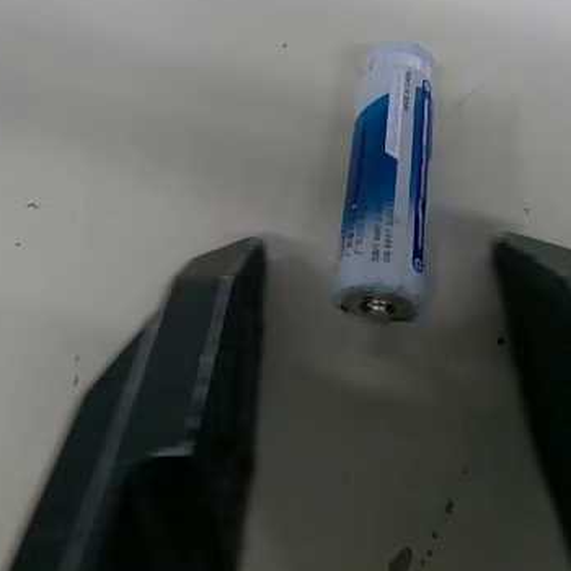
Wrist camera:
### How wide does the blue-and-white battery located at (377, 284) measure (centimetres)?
For the blue-and-white battery located at (377, 284), the width is 1.3 cm.

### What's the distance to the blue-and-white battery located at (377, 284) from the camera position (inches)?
The blue-and-white battery located at (377, 284) is at a depth of 3.6 in.

